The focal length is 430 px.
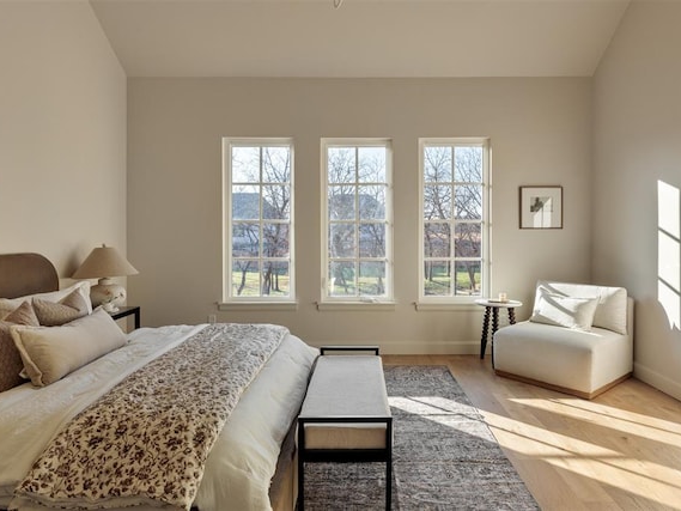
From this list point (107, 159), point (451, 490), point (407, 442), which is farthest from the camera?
point (107, 159)

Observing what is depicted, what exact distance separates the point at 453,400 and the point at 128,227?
3712 millimetres

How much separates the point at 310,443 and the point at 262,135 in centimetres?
355

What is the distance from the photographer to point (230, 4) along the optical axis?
13.2 ft

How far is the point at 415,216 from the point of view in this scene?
462 cm

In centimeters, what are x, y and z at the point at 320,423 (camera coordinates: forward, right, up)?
(184, -9, -72)

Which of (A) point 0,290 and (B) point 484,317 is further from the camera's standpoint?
(B) point 484,317

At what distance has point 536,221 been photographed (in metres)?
4.59

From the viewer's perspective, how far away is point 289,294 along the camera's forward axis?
15.5 ft

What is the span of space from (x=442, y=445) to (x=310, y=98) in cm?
361

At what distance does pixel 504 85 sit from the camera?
4.56 metres

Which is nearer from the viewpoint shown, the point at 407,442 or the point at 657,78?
the point at 407,442

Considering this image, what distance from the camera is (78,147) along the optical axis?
3.82 m

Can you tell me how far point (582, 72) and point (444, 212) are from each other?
2.04 metres

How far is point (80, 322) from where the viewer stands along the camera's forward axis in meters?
2.38

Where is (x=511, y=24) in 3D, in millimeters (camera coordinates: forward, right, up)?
(4127, 1662, 2241)

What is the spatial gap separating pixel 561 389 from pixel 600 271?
158cm

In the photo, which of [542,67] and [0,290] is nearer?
[0,290]

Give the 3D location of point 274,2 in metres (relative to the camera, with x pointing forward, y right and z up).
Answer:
(4.03, -0.62, 2.37)

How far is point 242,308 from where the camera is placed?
183 inches

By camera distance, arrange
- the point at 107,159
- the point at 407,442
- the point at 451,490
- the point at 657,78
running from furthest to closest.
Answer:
the point at 107,159, the point at 657,78, the point at 407,442, the point at 451,490

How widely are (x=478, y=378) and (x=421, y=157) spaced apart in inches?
92.9

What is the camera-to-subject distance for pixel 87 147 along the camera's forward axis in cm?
397
